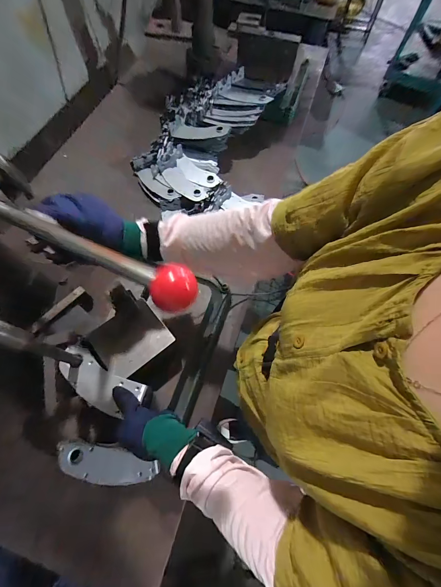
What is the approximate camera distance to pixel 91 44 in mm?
1355

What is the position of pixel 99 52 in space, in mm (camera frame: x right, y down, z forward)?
(-639, -1278, 1378)

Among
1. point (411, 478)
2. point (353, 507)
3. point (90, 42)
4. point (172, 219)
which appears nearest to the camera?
point (411, 478)

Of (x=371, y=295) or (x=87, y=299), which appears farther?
(x=87, y=299)

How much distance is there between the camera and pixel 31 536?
1.538 ft

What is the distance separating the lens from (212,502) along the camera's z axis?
33.6cm

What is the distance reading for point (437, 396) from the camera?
0.552ft

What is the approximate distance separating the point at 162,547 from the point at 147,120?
3.873 feet

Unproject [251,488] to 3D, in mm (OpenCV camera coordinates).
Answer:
(41, 255, 340)

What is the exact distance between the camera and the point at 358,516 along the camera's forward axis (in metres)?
0.184

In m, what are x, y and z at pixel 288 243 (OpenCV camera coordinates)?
(0.088, -0.064, 0.336)

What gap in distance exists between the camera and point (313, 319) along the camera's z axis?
261 mm

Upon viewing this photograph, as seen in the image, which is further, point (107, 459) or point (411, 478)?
point (107, 459)

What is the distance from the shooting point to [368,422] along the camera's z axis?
0.189 m

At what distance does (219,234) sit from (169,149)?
59.6cm

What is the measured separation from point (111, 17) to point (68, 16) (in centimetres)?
21.7

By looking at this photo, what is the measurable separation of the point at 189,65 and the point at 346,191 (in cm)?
111.8

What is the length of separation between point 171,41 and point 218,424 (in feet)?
5.770

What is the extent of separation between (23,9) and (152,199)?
1032mm

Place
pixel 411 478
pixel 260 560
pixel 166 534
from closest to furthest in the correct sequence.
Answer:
pixel 411 478 → pixel 260 560 → pixel 166 534

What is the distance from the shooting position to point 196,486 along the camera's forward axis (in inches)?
13.64

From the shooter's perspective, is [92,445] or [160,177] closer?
[92,445]

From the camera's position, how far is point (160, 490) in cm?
50.9
